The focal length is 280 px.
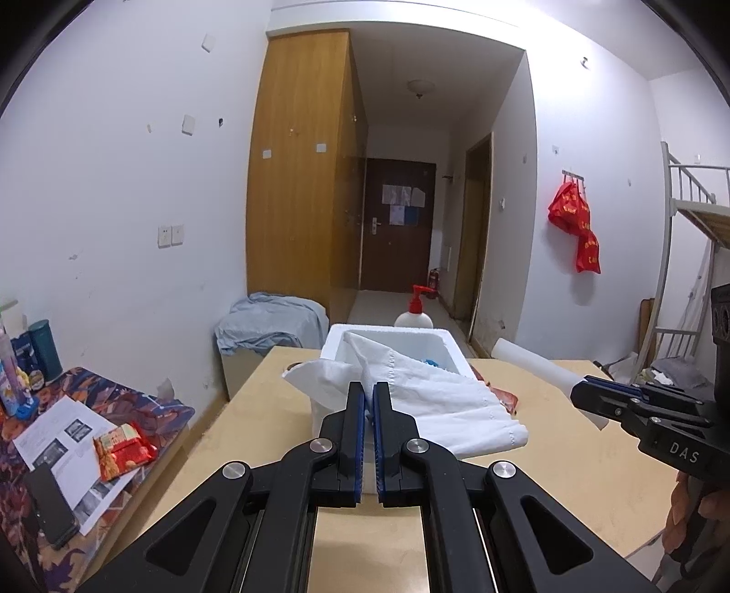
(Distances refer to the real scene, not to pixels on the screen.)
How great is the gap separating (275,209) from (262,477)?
5.977 feet

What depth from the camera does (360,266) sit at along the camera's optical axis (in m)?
4.263

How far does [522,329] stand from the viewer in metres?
1.701

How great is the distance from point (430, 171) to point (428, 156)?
255 millimetres

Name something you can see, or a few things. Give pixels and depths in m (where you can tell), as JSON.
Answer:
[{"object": "white foam box", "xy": [340, 344]}, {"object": "side table", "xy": [156, 409], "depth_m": 0.392}, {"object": "tube", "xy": [542, 372], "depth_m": 0.166}, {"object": "white folded paper towel", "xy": [424, 392], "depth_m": 0.132}]

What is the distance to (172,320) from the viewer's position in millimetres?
1043

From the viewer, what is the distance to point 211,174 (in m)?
1.164

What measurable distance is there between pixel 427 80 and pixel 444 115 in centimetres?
97.1

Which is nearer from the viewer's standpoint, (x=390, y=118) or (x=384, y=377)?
(x=384, y=377)

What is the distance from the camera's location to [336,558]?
214 mm

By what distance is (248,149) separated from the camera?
1.482m

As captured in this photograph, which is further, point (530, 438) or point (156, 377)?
point (156, 377)

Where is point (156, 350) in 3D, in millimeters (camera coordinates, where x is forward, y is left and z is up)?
(935, 881, -136)

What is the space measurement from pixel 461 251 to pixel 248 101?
102.66 inches

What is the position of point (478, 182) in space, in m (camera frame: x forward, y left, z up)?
(2.665, -1.232, 1.492)

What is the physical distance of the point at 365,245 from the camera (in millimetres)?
4169

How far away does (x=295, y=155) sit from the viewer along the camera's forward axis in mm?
1519

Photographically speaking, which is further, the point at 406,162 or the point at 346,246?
the point at 406,162
